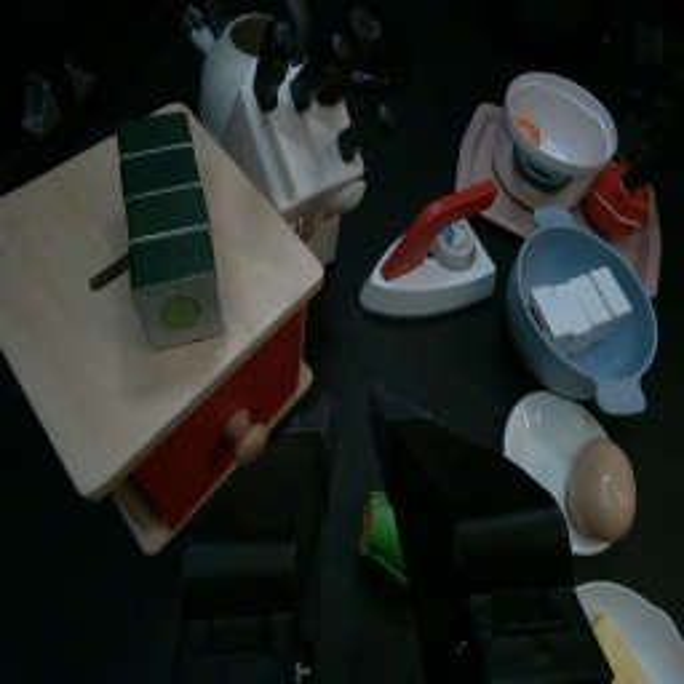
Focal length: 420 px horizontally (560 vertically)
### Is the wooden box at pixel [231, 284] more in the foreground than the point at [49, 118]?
yes

